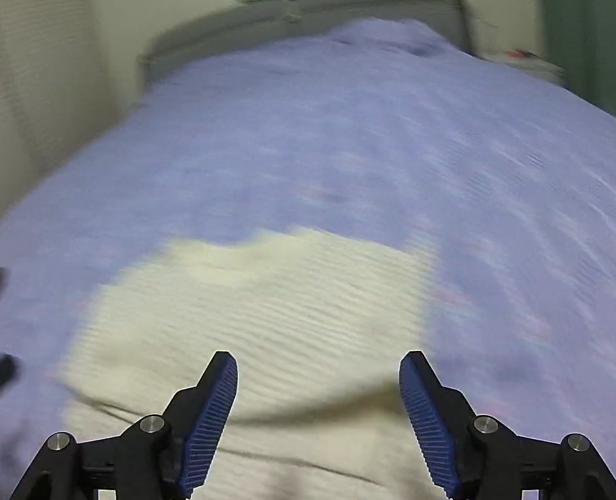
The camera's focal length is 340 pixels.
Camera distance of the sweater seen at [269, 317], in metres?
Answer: 0.237
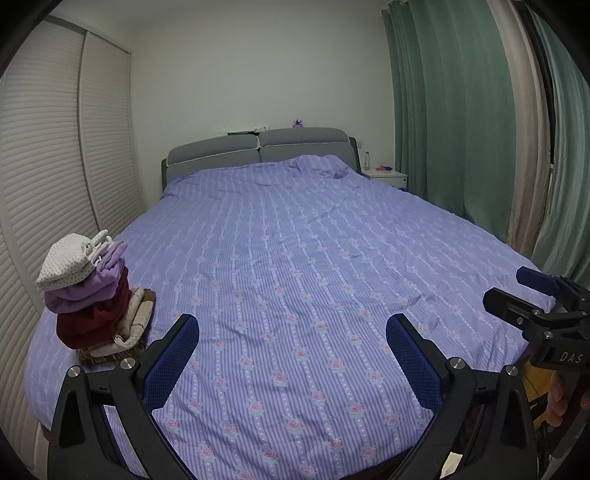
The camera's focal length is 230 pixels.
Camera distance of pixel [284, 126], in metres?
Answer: 2.031
